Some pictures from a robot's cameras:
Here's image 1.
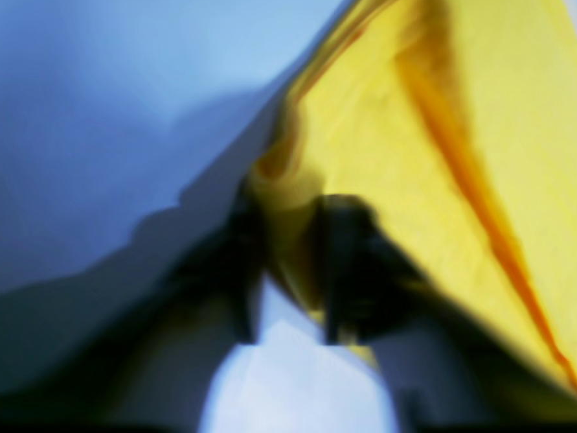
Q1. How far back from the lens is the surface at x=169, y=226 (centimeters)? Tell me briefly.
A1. Looks like 10.4 cm.

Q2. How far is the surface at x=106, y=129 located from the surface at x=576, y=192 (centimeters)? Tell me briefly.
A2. It's about 30.3 cm.

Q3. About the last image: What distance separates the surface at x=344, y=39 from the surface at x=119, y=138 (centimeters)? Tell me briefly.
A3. Estimated: 9.8 cm.

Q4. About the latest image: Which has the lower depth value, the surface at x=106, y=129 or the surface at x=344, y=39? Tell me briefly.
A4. It looks like the surface at x=106, y=129 is nearer.

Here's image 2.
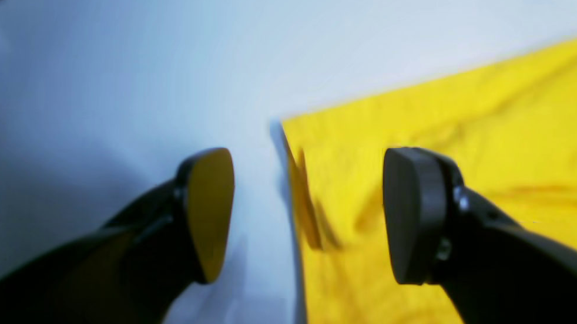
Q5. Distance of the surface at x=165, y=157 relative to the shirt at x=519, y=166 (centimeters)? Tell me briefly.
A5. roughly 28.7 cm

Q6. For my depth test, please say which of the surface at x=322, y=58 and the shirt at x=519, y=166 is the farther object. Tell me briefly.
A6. The surface at x=322, y=58 is the more distant one.

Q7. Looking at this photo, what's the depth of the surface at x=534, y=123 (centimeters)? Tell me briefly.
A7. Roughly 21.1 cm.

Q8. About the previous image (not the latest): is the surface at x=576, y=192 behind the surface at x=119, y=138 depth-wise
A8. yes

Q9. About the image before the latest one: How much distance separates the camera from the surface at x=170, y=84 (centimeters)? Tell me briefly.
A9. It's 11.0 cm away.

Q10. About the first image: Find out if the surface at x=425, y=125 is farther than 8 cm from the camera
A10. yes

